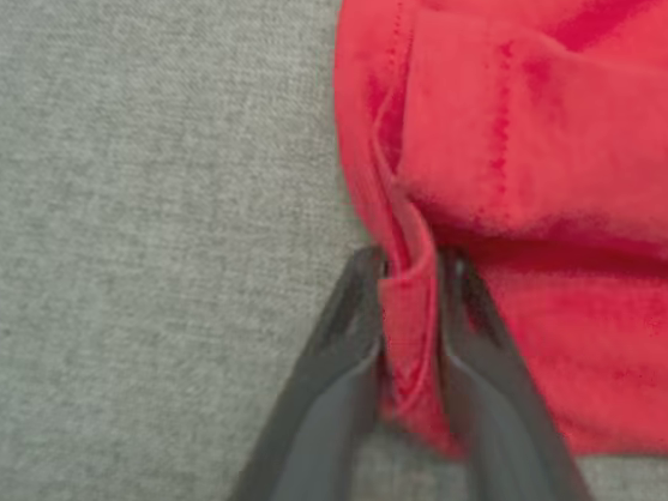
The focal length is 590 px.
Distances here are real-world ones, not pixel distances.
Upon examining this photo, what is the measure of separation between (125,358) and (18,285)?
0.91 inches

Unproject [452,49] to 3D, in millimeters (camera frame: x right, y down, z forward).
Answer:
(21, -35, 99)

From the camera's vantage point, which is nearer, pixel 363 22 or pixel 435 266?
pixel 435 266

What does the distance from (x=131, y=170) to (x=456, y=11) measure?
0.073 metres

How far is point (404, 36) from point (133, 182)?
0.193 feet

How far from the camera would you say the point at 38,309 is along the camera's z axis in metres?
0.101

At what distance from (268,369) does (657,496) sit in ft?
0.212

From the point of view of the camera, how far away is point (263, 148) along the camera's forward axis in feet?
0.365

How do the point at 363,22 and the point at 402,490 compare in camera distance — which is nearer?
the point at 402,490

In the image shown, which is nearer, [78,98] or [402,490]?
[402,490]

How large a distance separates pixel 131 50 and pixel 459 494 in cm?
10.4

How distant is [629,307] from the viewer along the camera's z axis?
3.77 inches

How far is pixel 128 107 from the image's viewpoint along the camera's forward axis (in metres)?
0.116

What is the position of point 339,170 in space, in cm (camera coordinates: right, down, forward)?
(0.1, -1.5, 10.9)

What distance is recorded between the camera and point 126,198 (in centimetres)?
10.8

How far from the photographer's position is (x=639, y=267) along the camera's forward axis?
0.321 feet

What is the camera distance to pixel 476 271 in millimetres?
92

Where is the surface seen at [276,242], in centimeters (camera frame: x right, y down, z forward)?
(-1.0, -0.1, 10.4)

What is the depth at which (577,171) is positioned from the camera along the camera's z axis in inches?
3.60

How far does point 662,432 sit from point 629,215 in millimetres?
36

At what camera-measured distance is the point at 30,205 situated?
0.108 m
